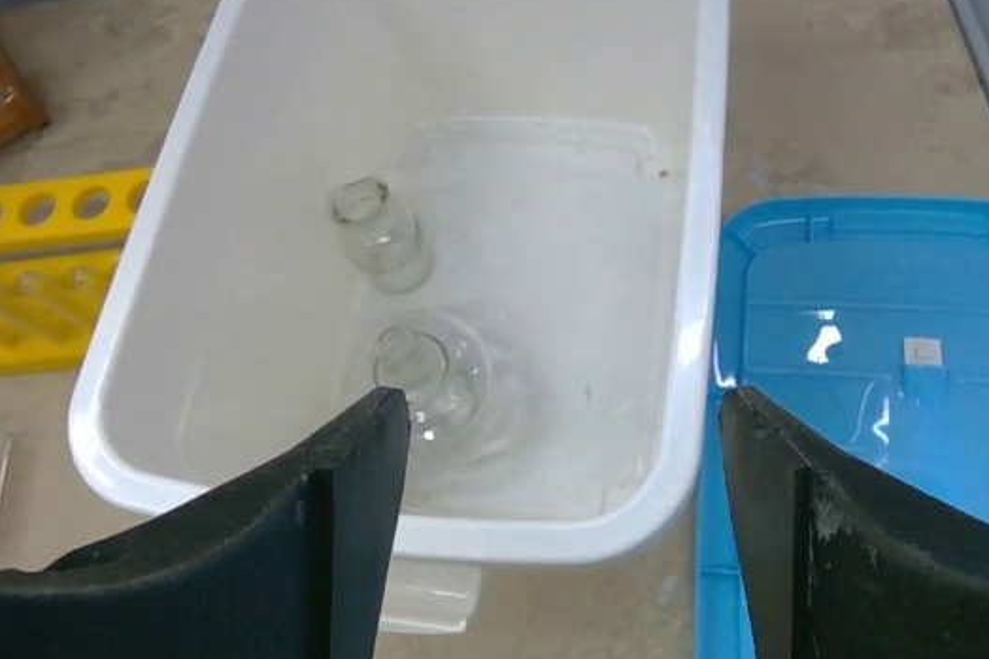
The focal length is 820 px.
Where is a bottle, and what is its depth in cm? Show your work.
Location: (387, 248)
Edges: (346, 252), (415, 217)
Size in the image = √((415 − 346)² + (252 − 217)²) = 77 px
Physical size ≈ 4.3 cm
Depth = focal length × physical size / size in the image = 820 × 4.3 / 77 = 45.8 cm
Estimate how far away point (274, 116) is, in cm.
39.8
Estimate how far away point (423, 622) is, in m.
0.290
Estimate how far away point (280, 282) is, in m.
0.412
